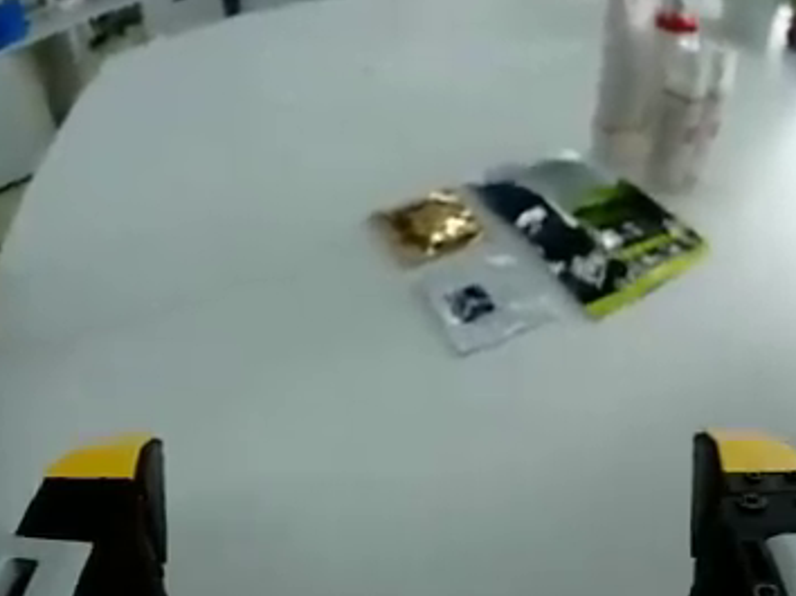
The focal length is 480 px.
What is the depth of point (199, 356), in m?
0.247
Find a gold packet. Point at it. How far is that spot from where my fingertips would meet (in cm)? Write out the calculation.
Where the fingertips would meet: pixel (405, 421), depth ≈ 12.4 cm
Gold packet: pixel (428, 226), depth ≈ 32.8 cm
Ahead = object depth - fingertip depth = 32.8 - 12.4 = 20.4 cm
Right of the fingertips ≈ 1.2 cm
Down from the fingertips ≈ -5.9 cm
Straight-line distance = √(ahead² + right² + down²) = √(20.4² + 1.2² + (-5.9)²) = 21.3 cm
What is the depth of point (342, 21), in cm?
80.3
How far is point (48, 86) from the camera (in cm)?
200.9
